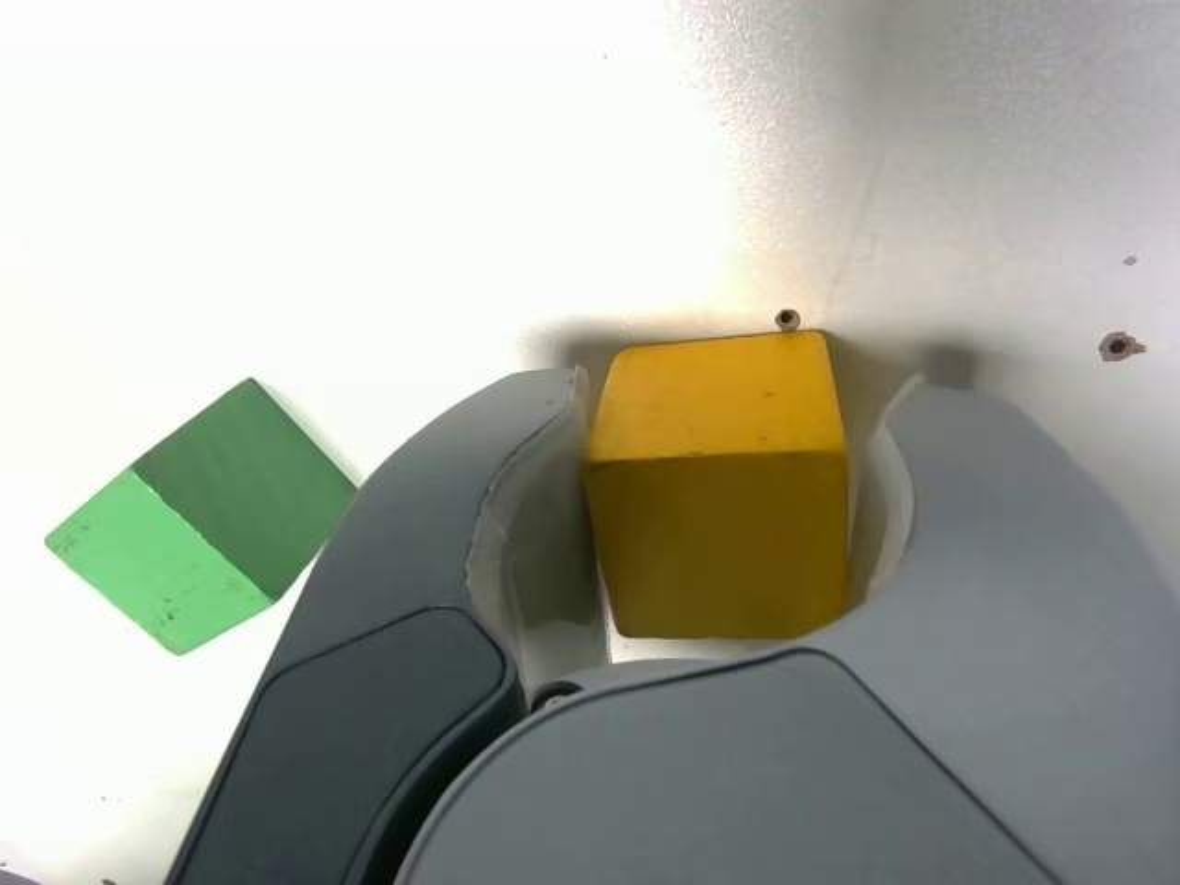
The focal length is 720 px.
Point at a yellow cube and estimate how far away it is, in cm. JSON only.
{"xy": [719, 456], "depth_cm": 10.8}
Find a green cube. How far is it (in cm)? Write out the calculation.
Position in the image: (203, 533)
Edge pixels: (147, 454), (274, 600)
Apparent span = √((274 − 147)² + (600 − 454)²) = 194 px
True span ≈ 3.9 cm
Depth = focal length × true span / apparent span = 720 × 3.9 / 194 = 14.5 cm
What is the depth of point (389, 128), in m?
0.133
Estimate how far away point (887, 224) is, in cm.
12.4
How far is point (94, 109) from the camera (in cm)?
14.3
